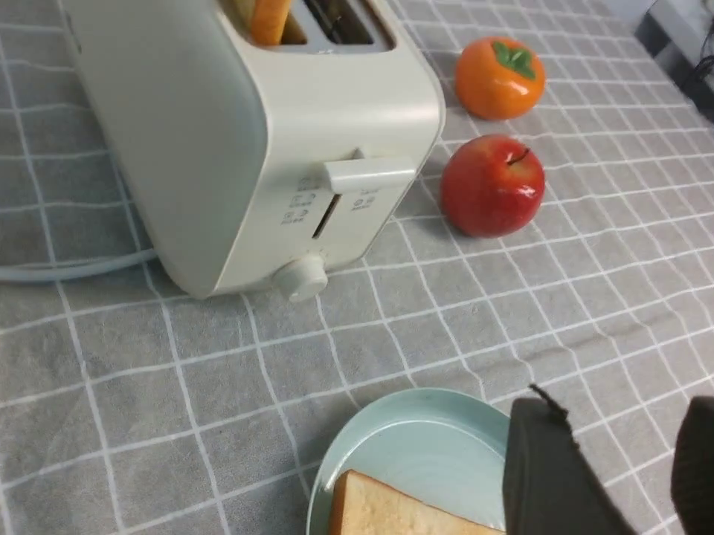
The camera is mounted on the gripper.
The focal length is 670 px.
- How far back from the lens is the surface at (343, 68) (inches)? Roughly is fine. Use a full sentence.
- The range from the camera to the surface at (343, 68) is 13 in.
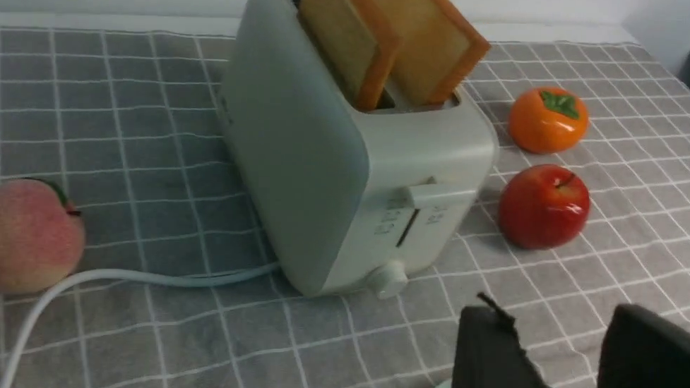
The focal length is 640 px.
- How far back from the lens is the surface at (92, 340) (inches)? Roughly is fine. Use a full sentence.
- The range from the camera to the surface at (92, 340) is 17 in.
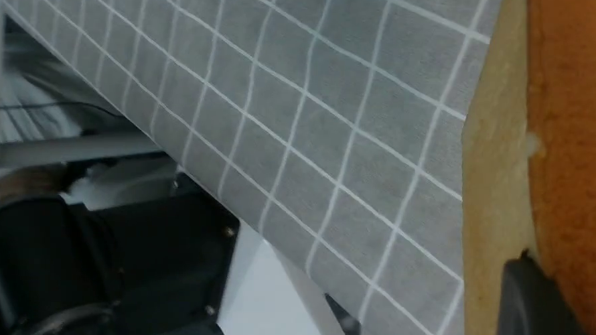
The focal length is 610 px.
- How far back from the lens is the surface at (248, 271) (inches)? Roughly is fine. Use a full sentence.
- The range from the camera to the surface at (248, 271) is 18 in.
